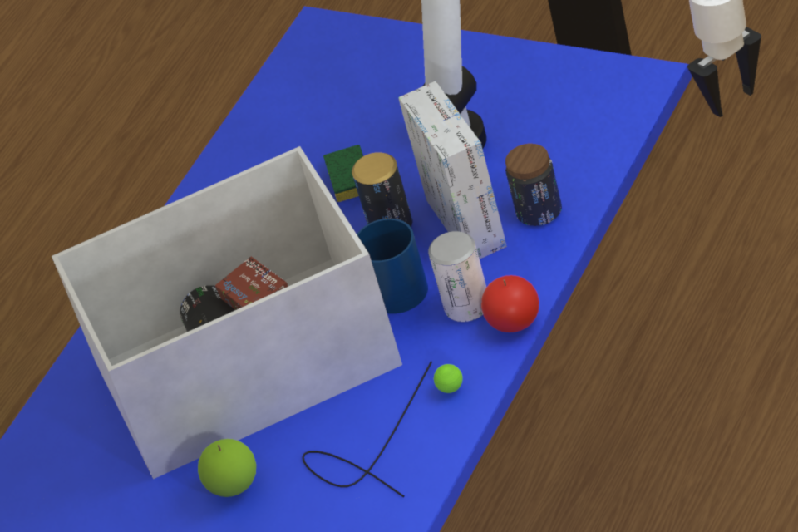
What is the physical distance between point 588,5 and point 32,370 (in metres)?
1.29

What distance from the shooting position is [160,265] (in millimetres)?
3804

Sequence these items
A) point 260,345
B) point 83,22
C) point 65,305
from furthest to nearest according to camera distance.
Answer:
point 83,22 > point 65,305 > point 260,345

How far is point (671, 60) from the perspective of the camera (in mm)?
5479

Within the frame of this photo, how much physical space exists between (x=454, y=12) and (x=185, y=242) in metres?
0.50

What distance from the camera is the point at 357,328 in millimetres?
3671

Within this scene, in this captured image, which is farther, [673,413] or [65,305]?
[65,305]

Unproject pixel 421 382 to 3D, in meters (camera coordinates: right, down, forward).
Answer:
(0.030, 0.161, 3.711)

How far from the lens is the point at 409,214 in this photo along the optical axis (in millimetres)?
3926

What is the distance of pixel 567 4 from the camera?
5.05m

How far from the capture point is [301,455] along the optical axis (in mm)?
3664

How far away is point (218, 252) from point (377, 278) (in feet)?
0.78

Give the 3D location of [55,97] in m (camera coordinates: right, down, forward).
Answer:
(-0.744, -0.364, 5.811)

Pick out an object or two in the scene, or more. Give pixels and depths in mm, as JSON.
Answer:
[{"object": "mug", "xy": [395, 263], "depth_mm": 3755}, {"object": "jar", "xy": [533, 184], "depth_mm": 3824}]

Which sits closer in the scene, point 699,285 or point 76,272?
point 76,272

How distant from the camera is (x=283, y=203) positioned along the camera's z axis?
382.4 cm

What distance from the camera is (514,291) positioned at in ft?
12.14

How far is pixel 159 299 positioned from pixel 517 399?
1.22 metres
